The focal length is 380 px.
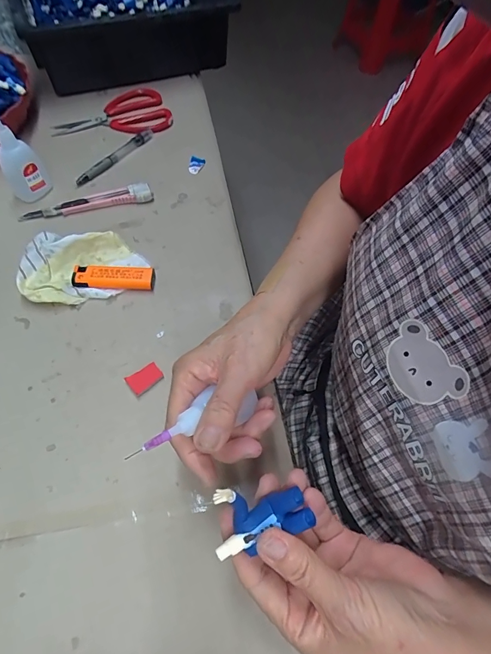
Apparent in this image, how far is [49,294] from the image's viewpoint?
369 mm

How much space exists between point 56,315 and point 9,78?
377 millimetres

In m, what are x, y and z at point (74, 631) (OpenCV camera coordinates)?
(-0.113, 0.201, 0.249)

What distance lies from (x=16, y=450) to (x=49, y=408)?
3.9 cm

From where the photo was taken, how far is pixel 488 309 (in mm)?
200

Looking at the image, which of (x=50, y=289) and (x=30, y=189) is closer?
(x=50, y=289)

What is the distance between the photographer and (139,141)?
511 millimetres

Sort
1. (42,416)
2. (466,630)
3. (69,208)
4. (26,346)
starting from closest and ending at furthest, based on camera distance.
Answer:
(466,630), (42,416), (26,346), (69,208)

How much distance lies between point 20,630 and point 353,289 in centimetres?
32.3

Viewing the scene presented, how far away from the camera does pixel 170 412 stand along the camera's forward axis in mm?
261

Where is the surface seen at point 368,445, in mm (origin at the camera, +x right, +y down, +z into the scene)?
(92, 89, 284)

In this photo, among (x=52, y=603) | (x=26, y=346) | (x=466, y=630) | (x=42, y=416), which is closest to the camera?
(x=466, y=630)

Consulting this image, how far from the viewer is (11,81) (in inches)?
20.14

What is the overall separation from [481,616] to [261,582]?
0.12m

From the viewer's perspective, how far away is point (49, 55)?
48.3cm

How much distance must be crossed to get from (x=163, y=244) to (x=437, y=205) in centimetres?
28.9

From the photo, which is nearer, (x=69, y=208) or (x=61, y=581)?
(x=61, y=581)

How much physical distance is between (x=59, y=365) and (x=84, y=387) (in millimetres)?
34

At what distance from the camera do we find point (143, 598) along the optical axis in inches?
10.27

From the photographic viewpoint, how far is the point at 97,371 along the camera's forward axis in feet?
1.13

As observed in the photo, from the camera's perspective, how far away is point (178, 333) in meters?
0.37

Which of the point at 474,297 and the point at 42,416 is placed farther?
the point at 42,416

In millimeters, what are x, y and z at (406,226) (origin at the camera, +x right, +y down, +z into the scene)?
(100, -63, 236)
